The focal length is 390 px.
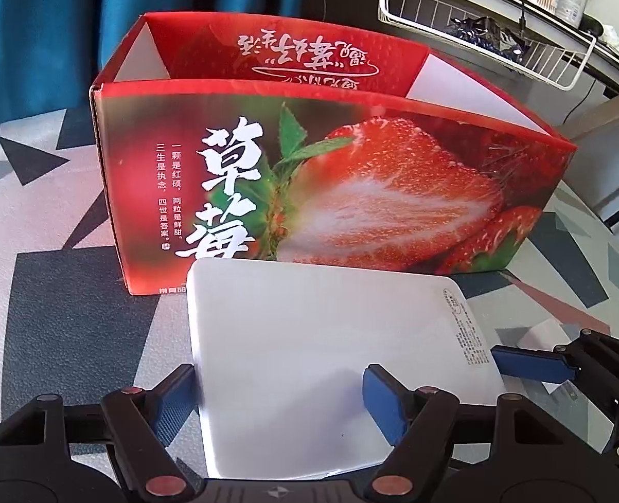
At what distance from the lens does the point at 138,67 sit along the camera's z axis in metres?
0.198

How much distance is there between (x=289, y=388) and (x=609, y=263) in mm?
439

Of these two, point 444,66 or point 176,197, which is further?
point 444,66

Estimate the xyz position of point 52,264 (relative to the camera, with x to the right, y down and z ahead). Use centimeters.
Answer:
(-16.1, 0.6, 20.3)

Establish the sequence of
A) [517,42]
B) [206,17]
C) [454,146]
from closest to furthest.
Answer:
[454,146]
[206,17]
[517,42]

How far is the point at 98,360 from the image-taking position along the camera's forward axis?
0.547ft

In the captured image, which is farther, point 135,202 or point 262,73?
point 262,73

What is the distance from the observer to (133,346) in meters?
0.178

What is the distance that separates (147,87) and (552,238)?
0.399 metres

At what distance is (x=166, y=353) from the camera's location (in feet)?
0.592

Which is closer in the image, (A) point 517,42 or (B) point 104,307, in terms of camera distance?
(B) point 104,307

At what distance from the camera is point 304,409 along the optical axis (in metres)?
0.132

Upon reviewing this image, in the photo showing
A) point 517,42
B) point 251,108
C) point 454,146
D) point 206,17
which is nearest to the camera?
point 251,108

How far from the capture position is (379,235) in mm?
219

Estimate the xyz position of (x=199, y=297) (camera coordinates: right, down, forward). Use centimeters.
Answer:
(-4.5, 1.8, 15.2)

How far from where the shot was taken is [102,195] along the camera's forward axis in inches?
10.27

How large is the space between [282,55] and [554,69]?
17.53 inches

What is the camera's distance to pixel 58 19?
0.276 meters

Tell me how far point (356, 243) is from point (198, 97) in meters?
0.120

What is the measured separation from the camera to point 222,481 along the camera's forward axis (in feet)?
0.186

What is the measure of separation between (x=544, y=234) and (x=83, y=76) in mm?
536

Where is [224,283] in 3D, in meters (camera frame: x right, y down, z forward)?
(-0.036, 0.013, 0.160)

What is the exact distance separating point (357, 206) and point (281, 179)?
1.80 inches
